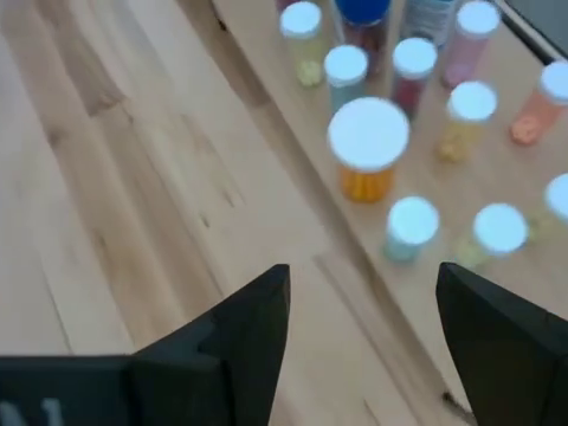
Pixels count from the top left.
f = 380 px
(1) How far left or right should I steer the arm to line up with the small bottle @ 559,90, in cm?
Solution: 12.4 centimetres right
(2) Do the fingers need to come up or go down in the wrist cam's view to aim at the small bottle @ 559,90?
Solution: up
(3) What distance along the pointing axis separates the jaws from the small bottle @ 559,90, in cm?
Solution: 13.9 centimetres
